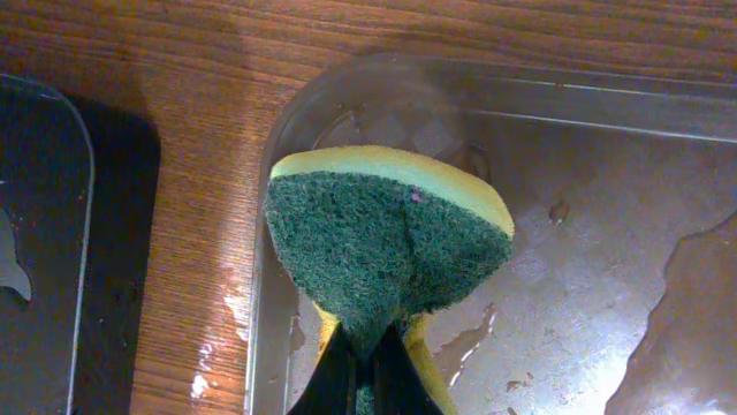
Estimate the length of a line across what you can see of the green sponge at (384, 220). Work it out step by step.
Physical size ≈ 4.3 cm
Opposite edges: (341, 147), (437, 307)
Apparent size = √((437 - 341)² + (307 - 147)²) = 187 px
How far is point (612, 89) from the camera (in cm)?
13.0
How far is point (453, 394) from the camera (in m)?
0.162
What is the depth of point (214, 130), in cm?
16.3
